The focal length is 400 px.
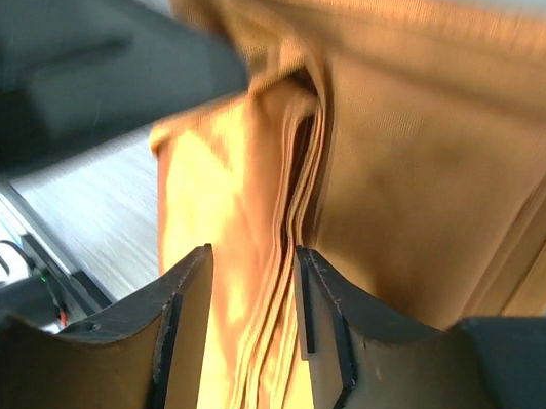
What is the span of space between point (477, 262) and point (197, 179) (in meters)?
0.106

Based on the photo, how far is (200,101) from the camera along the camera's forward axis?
0.117 meters

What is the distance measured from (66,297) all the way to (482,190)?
1.420 ft

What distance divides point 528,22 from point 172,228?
14.7 centimetres

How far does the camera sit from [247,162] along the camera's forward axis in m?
0.147

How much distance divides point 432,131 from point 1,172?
11.3 centimetres

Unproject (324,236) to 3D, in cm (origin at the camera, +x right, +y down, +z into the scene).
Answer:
(1.9, 1.2, 14.8)

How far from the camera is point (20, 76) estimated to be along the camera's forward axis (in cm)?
9.4

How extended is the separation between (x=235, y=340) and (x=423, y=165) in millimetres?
112

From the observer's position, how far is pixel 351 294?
3.83 inches

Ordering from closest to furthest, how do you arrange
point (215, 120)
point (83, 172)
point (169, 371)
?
point (169, 371) < point (215, 120) < point (83, 172)

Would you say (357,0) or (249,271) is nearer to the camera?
(357,0)

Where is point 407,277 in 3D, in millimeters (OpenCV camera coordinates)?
(43, 23, 128)

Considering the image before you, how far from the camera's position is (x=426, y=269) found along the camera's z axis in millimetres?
123

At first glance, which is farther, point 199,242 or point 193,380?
point 199,242

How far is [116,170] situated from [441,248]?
0.717 ft

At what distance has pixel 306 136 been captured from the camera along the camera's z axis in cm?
14.0

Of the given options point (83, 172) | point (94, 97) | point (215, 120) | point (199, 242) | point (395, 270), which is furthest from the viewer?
point (83, 172)

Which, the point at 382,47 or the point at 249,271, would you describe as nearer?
the point at 382,47

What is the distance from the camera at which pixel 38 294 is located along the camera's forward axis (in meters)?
0.419

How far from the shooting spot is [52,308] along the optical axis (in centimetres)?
42.5

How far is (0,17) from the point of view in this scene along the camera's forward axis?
0.296 feet

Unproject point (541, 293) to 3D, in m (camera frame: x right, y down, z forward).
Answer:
(0.071, 0.024, 0.107)
